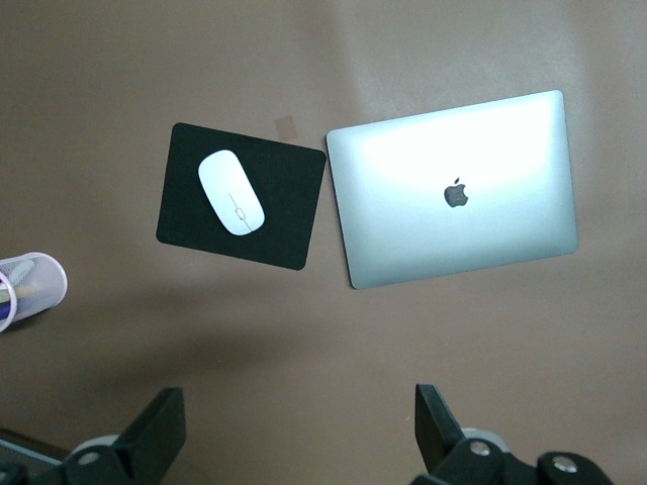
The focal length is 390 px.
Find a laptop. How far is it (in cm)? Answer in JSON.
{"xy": [459, 189], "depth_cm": 50.8}
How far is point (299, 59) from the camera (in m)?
0.498
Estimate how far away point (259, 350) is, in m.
0.550
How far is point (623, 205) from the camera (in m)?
0.510
